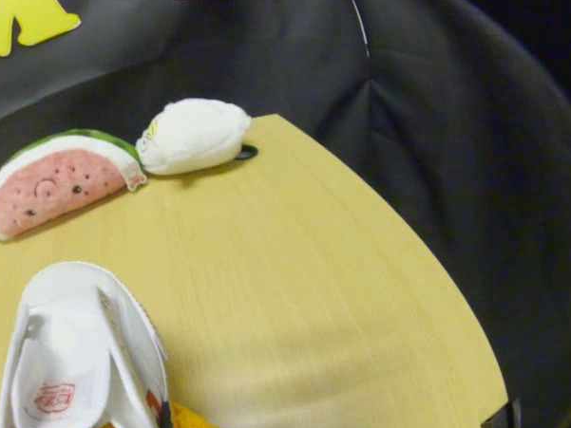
Q: Which is closer to where the photo was taken from, point column 230, row 371 or the white plush bun located at column 191, row 136?
A: Point column 230, row 371.
Q: Given point column 376, row 370 and the plush watermelon slice located at column 59, row 183, return the one farther from the camera.
A: The plush watermelon slice located at column 59, row 183.
Q: Tell me the distance from the viewpoint to the table located at column 312, row 301. No need to be exact.
A: 319 mm.
Q: Estimate the distance that separates the plush watermelon slice located at column 59, row 183 and the white plush bun located at column 191, row 136. No need to be exact.
A: 227 mm.
